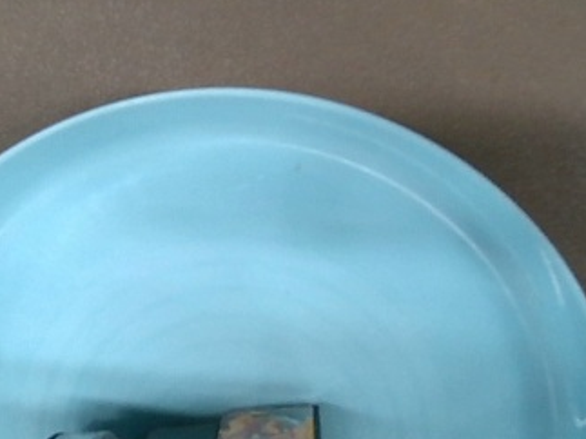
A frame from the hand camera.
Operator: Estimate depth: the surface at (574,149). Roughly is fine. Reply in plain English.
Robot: The surface at (574,149) lies at roughly 17 cm from the camera.
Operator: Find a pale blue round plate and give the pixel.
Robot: (222,242)
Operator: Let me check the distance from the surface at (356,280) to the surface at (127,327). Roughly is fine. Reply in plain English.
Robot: The real-world distance between the surface at (356,280) and the surface at (127,327) is approximately 6 cm.
